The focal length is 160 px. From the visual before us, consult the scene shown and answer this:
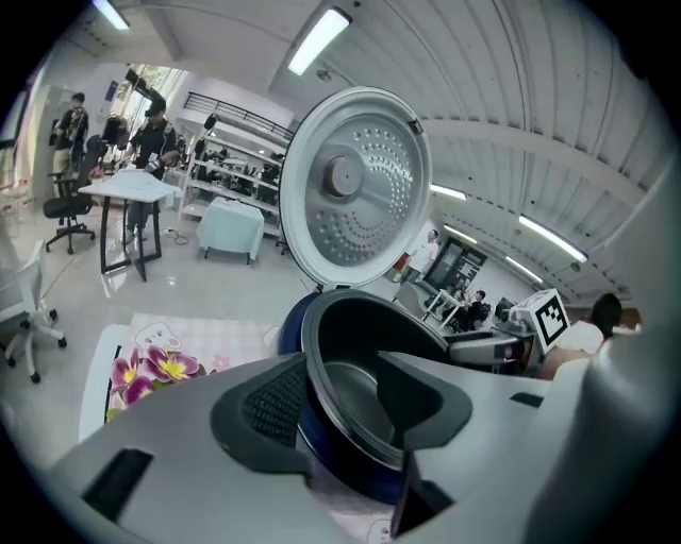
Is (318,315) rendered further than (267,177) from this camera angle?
No

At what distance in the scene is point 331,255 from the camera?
212 millimetres

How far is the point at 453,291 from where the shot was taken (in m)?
3.598

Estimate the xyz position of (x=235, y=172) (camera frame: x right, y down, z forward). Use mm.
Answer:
(-1739, -1734, 2164)

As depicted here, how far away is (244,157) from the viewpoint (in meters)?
2.353

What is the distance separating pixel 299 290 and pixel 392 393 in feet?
6.729

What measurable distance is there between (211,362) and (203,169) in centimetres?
398.1

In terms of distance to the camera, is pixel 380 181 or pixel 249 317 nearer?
pixel 380 181

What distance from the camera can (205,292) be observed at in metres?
1.234

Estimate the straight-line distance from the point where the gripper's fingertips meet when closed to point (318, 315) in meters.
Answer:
0.039

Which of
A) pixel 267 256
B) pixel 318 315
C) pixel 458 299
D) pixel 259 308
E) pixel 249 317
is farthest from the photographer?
pixel 458 299

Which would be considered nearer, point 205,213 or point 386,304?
point 386,304

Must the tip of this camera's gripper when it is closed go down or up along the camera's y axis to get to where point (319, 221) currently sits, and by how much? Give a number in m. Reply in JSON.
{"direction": "up", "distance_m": 0.114}

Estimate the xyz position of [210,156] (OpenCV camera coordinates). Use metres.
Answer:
(-2.385, -2.204, 2.091)

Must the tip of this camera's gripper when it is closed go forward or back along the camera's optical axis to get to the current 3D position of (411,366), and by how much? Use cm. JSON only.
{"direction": "back", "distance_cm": 3.8}

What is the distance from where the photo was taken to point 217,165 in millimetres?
2149

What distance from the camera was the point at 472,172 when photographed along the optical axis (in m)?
2.008

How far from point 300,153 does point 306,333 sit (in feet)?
0.479

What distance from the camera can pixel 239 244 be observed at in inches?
68.06

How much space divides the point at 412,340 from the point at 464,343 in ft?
0.265

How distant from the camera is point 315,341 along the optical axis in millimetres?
112

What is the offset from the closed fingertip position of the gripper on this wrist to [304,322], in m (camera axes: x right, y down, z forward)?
(-0.035, -0.016, 0.013)

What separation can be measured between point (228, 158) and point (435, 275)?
20.820 ft

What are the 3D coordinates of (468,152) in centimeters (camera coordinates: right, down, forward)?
(191.4, -183.3, 165.6)

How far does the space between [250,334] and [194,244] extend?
7.244 ft

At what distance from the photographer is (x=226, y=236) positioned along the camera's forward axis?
1.582 metres

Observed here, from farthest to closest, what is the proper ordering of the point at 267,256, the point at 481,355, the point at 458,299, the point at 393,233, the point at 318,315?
the point at 458,299 > the point at 267,256 > the point at 393,233 > the point at 481,355 > the point at 318,315
